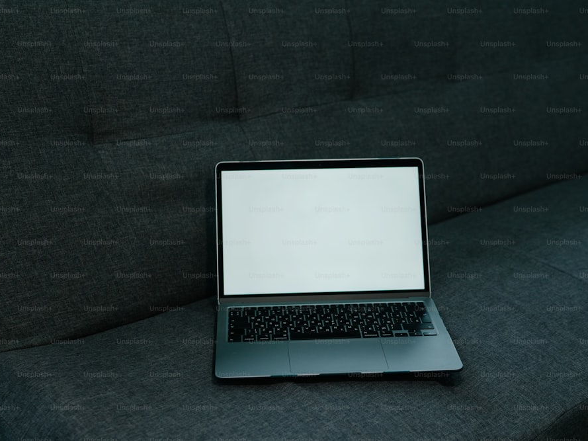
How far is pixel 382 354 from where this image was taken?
989mm

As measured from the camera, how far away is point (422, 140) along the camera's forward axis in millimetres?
1492

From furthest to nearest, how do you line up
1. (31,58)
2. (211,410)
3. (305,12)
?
(305,12)
(31,58)
(211,410)

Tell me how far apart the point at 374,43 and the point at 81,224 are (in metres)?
0.76

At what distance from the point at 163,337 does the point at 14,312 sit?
0.80 feet

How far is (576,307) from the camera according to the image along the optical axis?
3.79 ft

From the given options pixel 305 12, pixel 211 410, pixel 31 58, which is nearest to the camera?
pixel 211 410

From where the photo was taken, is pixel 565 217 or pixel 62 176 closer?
pixel 62 176

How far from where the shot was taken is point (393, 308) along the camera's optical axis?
1.11 metres

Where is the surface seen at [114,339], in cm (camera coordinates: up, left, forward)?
(-20, 31, 108)

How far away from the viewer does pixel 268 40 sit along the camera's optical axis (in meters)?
1.29

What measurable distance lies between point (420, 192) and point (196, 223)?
0.43 meters

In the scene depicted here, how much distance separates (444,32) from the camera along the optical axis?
5.05 ft

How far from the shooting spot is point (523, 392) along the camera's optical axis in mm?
955

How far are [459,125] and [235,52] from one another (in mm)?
611

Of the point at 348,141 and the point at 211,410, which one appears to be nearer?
the point at 211,410

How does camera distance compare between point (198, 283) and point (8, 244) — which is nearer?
point (8, 244)

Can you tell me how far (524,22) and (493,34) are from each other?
0.38 feet

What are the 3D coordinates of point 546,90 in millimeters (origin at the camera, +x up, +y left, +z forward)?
(350, -681, 1702)

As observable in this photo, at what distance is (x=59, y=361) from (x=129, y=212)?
0.28 m

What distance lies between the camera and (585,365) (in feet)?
3.37

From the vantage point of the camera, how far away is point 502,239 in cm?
141

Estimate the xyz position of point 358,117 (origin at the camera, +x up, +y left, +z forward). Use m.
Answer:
(0.23, -0.15, 1.42)
